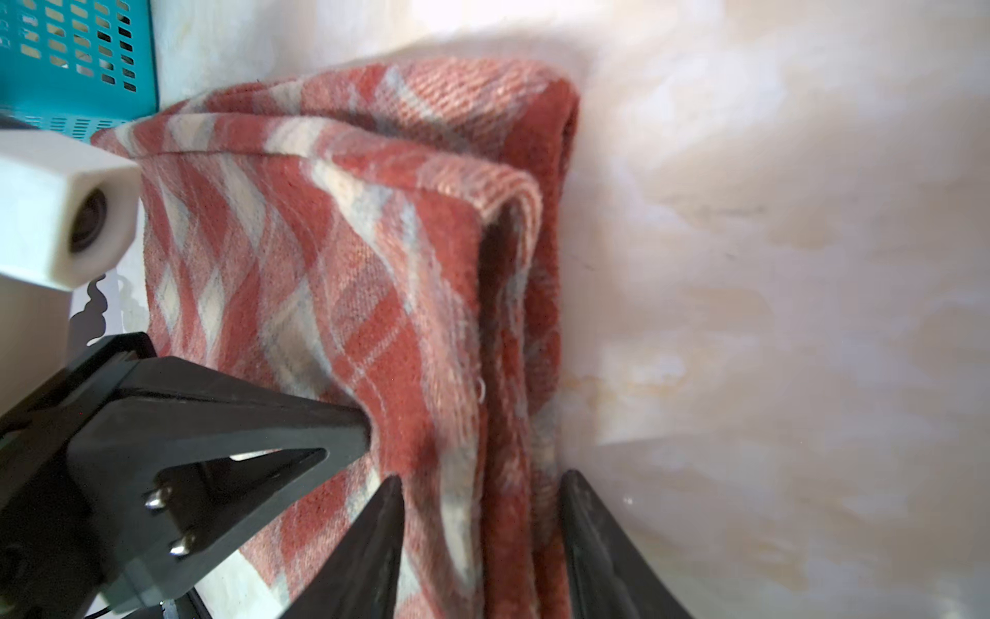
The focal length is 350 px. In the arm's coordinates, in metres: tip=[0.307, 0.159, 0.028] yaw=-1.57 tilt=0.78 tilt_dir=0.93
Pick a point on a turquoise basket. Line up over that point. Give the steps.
Turquoise basket: at (77, 48)
Where the gripper would land: (478, 493)
Offset right in the picture ≈ -0.360 m
Offset up in the picture ≈ 0.227 m
Picture right, in the arm's axes = (cos(yaw), sin(yaw)) = (cos(-1.57), sin(-1.57)) = (0.001, -1.000)
Picture up, in the arm's axes = (-sin(yaw), cos(yaw)) = (1.000, 0.001)
Move = offset right × picture right + offset up × picture up = -0.360 × (0.001, -1.000) + 0.227 × (1.000, 0.001) = (0.227, 0.360) m
Target = tip + move = (0.307, 0.159) + (0.227, 0.360) = (0.534, 0.519) m
Length of the move = √(0.227² + 0.360²) = 0.426 m
Lined up to begin with (within 0.02 m)? 0.426 ≥ 0.02, so no
